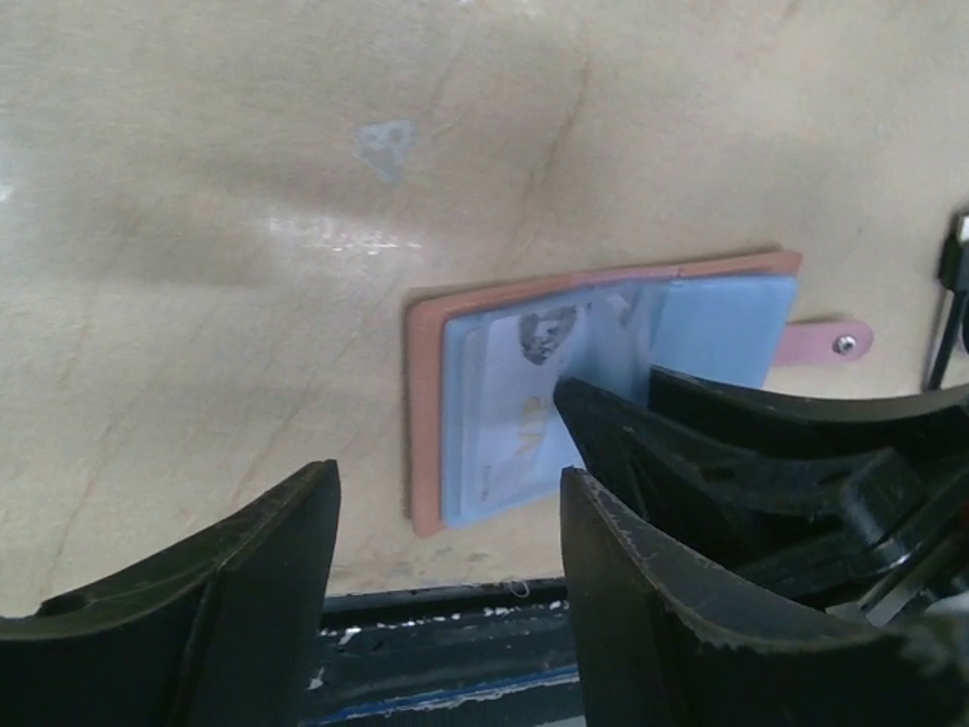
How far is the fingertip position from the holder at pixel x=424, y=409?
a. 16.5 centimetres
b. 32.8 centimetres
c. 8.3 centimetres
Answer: c.
